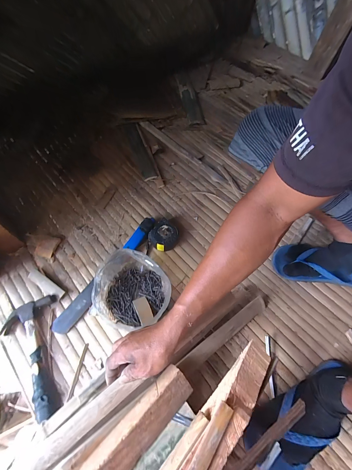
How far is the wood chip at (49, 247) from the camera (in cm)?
58.9
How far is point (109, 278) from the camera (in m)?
0.439
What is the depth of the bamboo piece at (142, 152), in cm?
80.6
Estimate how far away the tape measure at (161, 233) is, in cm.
60.6
